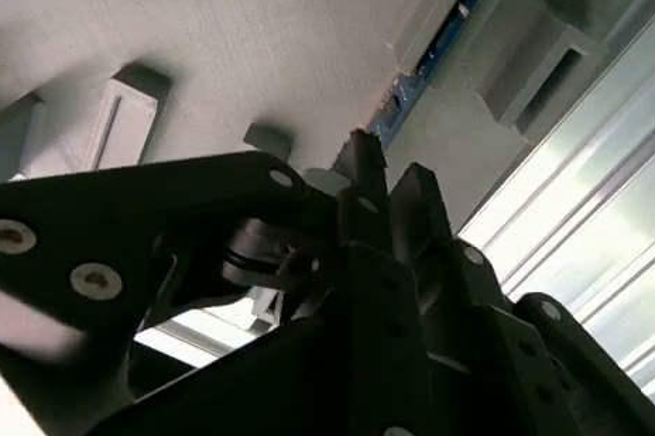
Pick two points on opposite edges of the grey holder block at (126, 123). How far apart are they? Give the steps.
Real size ≈ 1.8 cm
Edge pixels: (99, 113), (150, 133)
Apparent size = √((150 − 99)² + (133 − 113)²) = 55 px
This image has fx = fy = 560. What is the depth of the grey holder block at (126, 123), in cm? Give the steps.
Distance = focal length × real size ÷ apparent size = 560 × 1.8 ÷ 55 = 18.3 cm
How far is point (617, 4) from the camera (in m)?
0.177
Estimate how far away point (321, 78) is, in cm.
19.2
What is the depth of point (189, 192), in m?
0.098
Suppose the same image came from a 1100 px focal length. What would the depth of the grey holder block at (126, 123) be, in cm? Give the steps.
Distance = focal length × real size ÷ apparent size = 1100 × 1.8 ÷ 55 = 36.0 cm
